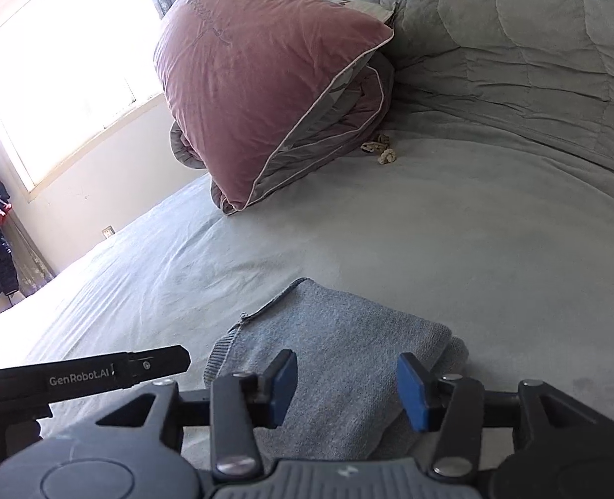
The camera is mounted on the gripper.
Question: Give the 3D distance separating the spot at pixel (x=432, y=100) and the spot at pixel (x=584, y=314). No need to be exact.
Answer: 57 cm.

Question: Give the 3D distance separating the spot at pixel (x=187, y=189) and the spot at pixel (x=518, y=211). No need to be exact.
Answer: 118 cm.

Question: Give the 3D distance separating the spot at pixel (x=50, y=247) and the spot at pixel (x=573, y=59). No need to be exact.
Answer: 297 cm.

Question: Check which of the spot at pixel (x=432, y=100) and the spot at pixel (x=573, y=59) is farther from the camera.
Answer: The spot at pixel (x=432, y=100).

Question: distance camera the spot at pixel (x=584, y=314)
No need to be exact.
Answer: 21 cm.

